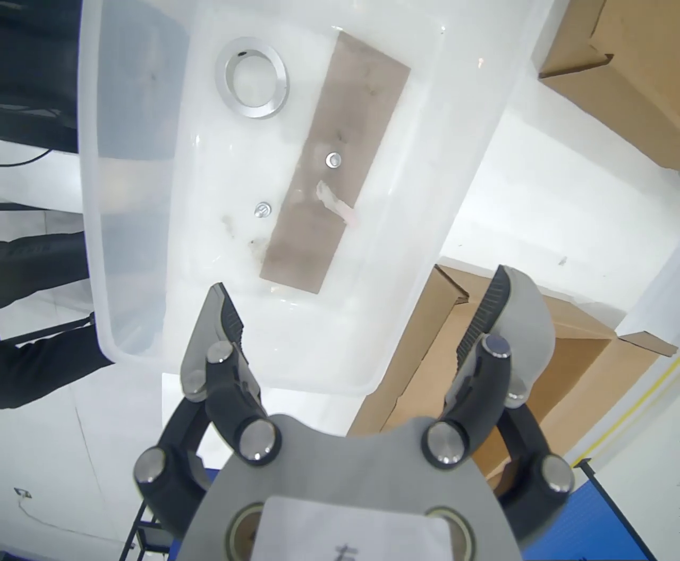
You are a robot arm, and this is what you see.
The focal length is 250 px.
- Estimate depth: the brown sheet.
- Around 19.6cm
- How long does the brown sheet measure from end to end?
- Around 21.6cm
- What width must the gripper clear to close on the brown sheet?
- Around 5.9cm
